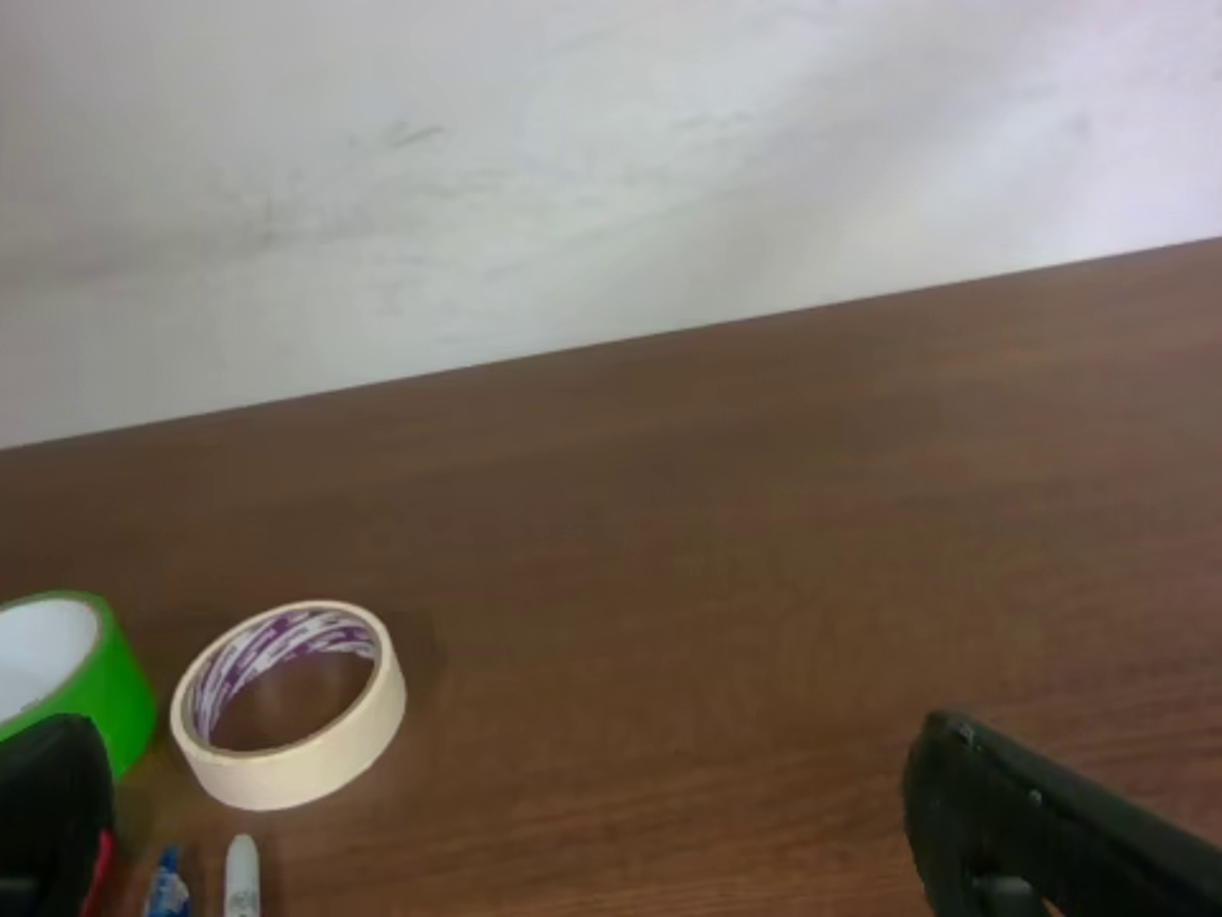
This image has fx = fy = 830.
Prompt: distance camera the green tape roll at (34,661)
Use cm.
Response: about 36.0 cm

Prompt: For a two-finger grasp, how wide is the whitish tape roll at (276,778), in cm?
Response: about 8.4 cm

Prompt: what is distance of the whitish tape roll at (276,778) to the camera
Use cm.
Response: about 29.8 cm

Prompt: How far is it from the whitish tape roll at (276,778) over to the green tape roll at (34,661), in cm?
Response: about 14.2 cm

